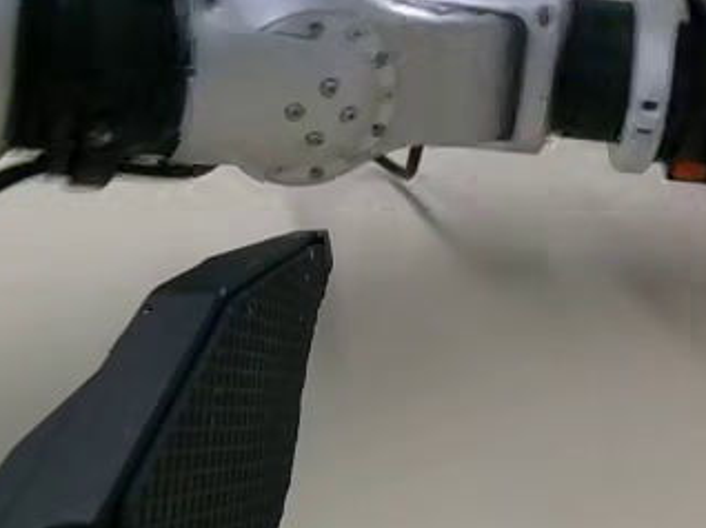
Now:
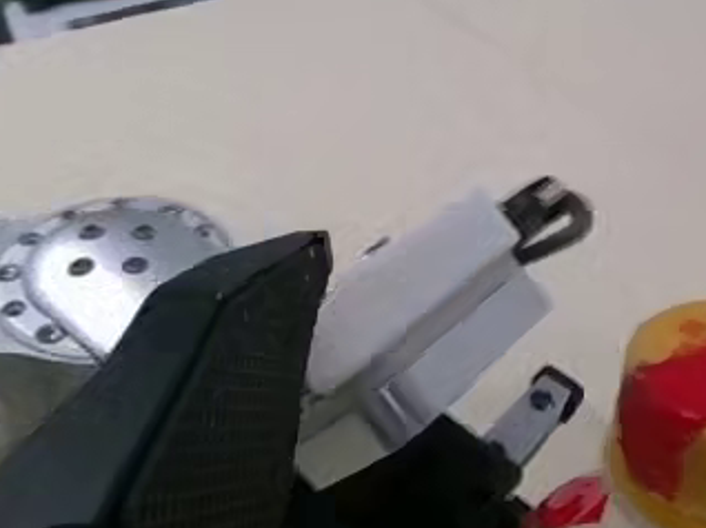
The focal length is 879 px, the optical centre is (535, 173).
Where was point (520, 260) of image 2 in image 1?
moved
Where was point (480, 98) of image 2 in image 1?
hidden
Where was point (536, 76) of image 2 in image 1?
out of view
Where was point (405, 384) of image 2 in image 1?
moved
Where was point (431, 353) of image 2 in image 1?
moved
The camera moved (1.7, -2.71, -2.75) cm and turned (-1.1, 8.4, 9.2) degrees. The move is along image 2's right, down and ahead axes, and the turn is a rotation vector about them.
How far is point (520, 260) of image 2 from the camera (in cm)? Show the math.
Match in image 1: it moved, so can't triangulate
Estimated depth ≈ 17.1 cm
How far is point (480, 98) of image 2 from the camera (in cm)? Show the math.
Match in image 1: hidden, so can't triangulate
Estimated depth ≈ 51.3 cm
